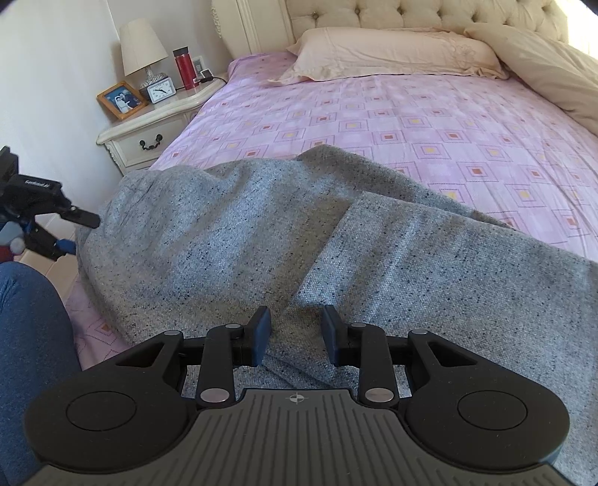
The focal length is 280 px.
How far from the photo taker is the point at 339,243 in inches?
6.71

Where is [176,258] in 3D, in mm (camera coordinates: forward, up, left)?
(188, -5, 87)

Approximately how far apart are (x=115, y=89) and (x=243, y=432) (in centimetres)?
130.2

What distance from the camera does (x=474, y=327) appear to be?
12.8 cm

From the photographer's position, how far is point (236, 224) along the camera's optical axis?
20.7cm

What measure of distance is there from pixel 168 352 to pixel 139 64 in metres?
1.188

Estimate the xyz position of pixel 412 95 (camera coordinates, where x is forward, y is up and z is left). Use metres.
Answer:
(0.404, 0.269, -0.198)

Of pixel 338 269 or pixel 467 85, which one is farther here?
pixel 467 85

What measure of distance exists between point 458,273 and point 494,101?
0.460 m

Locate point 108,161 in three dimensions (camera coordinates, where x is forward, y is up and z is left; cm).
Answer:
(92.9, 37.3, 78.9)

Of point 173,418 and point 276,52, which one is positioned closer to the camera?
point 173,418

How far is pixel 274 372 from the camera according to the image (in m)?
0.127

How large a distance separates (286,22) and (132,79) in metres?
0.689

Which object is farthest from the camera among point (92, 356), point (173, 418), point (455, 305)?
point (92, 356)

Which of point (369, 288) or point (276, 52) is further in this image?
point (276, 52)

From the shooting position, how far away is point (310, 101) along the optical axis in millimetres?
452

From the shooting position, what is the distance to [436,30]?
65.7 cm

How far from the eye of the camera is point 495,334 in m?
0.123

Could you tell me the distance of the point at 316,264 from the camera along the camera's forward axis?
16.3 centimetres

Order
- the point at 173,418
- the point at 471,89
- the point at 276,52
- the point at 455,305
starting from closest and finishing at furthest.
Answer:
1. the point at 173,418
2. the point at 455,305
3. the point at 471,89
4. the point at 276,52

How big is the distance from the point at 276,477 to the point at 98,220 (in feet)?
0.989

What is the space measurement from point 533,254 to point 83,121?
129.5 cm

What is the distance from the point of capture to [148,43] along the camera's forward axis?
29.48 inches
